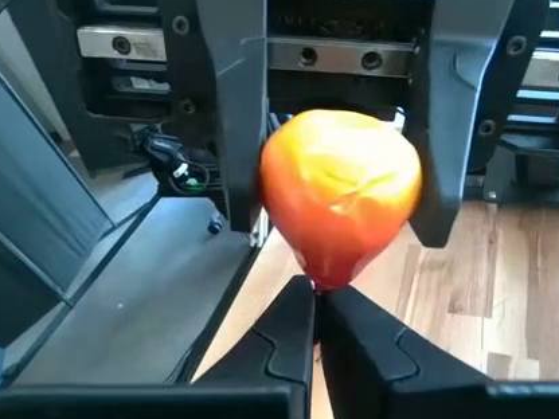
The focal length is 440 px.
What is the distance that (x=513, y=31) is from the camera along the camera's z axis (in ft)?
0.39

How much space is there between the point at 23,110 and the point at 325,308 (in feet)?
7.60

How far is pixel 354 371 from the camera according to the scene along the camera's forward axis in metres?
0.07

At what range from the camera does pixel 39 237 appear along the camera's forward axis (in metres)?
1.99

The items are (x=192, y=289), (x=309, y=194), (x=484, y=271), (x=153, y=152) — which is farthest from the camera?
(x=192, y=289)

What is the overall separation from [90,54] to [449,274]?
465 mm

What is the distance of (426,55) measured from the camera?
0.346ft

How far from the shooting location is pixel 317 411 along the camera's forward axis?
0.44 metres

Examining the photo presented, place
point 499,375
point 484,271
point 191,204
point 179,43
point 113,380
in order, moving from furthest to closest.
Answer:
point 191,204 > point 113,380 > point 484,271 > point 499,375 > point 179,43

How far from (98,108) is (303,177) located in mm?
112

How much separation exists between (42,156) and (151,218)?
609 mm

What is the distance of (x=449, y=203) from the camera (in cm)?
7.8

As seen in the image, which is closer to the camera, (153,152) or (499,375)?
(499,375)

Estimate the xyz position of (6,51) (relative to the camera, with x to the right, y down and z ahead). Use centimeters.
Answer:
(-153.7, -88.7, 242.2)

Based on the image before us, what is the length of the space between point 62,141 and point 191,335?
6.016 ft

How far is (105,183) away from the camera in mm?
2857

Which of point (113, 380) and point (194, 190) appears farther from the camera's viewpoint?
point (113, 380)

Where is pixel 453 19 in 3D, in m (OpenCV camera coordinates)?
(0.043, -0.048, 0.109)

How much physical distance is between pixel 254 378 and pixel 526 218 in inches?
22.15

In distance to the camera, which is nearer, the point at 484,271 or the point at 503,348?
the point at 503,348

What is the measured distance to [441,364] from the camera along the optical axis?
0.204 ft

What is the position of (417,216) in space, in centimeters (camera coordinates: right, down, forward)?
(2.7, 0.1, 8.4)

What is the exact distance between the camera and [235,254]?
6.259ft
